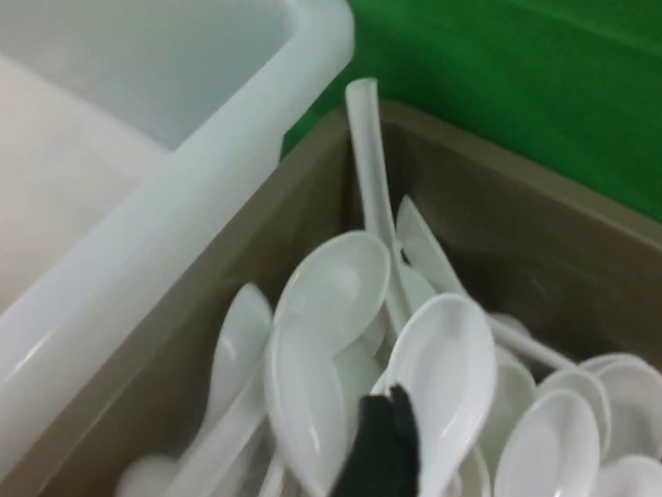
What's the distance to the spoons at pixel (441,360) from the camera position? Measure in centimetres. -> It's about 27.4 cm away.
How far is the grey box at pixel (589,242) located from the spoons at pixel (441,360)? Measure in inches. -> approx 4.3 in
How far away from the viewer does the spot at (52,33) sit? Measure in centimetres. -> Looks like 44.9 cm.
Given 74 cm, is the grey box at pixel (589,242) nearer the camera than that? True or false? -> true
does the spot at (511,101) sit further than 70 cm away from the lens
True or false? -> false
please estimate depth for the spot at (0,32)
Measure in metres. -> Close to 0.484 m.
